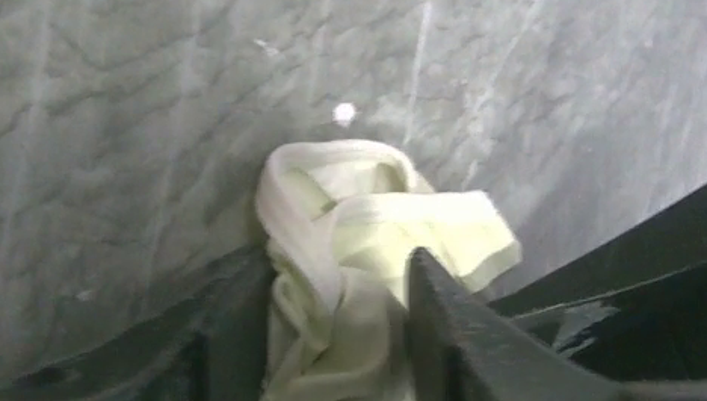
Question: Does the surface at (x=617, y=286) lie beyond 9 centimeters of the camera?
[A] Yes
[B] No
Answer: A

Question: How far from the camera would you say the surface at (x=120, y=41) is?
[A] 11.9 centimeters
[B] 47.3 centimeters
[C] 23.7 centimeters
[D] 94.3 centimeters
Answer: A

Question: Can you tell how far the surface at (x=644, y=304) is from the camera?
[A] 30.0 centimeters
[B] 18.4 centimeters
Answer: B

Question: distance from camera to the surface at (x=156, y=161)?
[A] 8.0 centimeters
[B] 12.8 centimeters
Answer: B

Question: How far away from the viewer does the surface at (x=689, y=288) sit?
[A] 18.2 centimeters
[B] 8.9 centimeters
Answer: A

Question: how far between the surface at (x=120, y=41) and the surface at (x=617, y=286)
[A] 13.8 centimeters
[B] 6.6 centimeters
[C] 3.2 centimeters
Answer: A

